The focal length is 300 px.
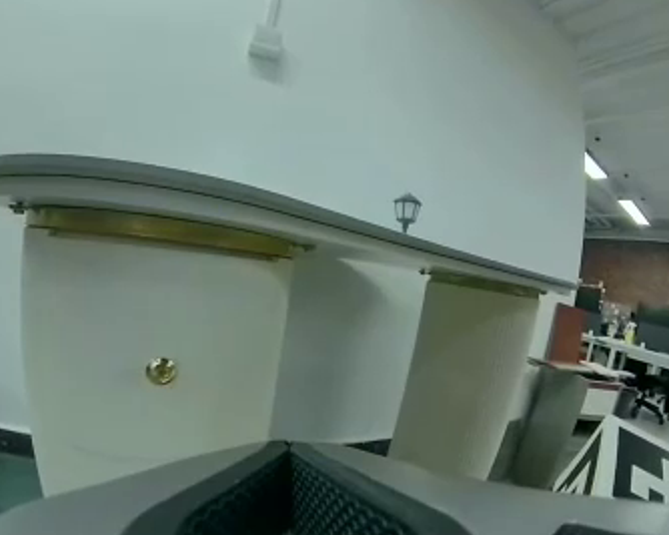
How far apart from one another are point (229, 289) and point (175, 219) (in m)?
0.09

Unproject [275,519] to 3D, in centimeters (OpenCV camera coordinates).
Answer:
(-1.9, 9.1, 8.6)

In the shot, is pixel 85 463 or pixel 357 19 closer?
pixel 85 463

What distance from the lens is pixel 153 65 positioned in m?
0.66

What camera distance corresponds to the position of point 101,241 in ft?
0.72

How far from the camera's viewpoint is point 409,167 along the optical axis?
3.314 ft

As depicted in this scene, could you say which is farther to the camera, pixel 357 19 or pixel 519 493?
pixel 357 19

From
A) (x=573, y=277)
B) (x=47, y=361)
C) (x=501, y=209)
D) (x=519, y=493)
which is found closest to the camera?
(x=519, y=493)

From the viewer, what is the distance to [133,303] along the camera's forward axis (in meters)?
0.23

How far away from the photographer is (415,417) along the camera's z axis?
0.70 metres

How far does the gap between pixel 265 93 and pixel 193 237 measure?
72.0cm

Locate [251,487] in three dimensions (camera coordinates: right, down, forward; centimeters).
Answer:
(-2.4, 6.8, 7.6)

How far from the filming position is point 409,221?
854 mm

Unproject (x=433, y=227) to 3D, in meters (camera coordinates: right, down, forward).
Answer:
(0.353, -0.144, 1.069)

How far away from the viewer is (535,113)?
1.33 metres

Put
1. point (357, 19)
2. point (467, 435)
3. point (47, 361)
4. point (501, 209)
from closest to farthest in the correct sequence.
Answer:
point (47, 361)
point (467, 435)
point (357, 19)
point (501, 209)

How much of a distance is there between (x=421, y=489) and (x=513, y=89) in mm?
1701

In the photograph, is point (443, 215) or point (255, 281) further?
point (443, 215)

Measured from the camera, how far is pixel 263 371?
0.35m

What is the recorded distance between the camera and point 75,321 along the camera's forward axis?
0.702 feet

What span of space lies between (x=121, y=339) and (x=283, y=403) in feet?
2.42

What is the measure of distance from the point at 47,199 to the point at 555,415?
1895 mm

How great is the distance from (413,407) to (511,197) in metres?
1.03
